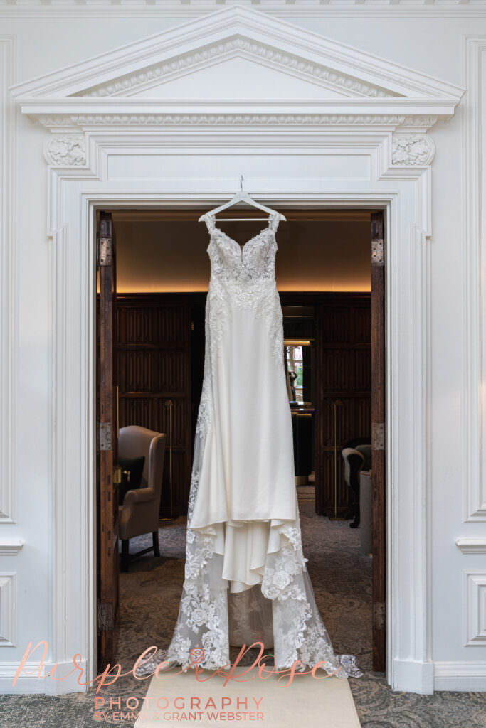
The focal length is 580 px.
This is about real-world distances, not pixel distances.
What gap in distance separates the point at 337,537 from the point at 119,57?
4.44m

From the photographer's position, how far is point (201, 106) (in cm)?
273

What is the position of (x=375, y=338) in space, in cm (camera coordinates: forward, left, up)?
(288, -66, 13)

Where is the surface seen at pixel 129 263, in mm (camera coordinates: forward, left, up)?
(6098, 1203, 1064)

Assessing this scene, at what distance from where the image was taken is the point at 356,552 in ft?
16.5

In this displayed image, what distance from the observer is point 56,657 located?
269 centimetres

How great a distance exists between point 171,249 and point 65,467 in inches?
148

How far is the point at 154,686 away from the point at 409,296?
7.25 feet

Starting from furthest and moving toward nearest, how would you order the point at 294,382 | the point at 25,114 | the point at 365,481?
the point at 294,382
the point at 365,481
the point at 25,114

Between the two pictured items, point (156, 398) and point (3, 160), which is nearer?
point (3, 160)

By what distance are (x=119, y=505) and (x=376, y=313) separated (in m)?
2.82

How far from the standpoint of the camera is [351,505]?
20.2 ft

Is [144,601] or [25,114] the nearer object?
[25,114]

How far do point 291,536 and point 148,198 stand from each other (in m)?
1.75

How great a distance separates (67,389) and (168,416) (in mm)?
3406

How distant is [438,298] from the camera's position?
9.25 ft

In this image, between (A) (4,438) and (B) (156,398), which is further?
(B) (156,398)

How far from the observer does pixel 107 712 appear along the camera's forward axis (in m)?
2.54

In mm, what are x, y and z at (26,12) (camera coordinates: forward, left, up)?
(2801, 1050, 1707)

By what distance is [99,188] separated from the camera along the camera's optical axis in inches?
109

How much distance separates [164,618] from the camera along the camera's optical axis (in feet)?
11.9

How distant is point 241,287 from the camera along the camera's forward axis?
2.85 metres

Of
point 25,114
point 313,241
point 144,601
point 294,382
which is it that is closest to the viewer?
point 25,114
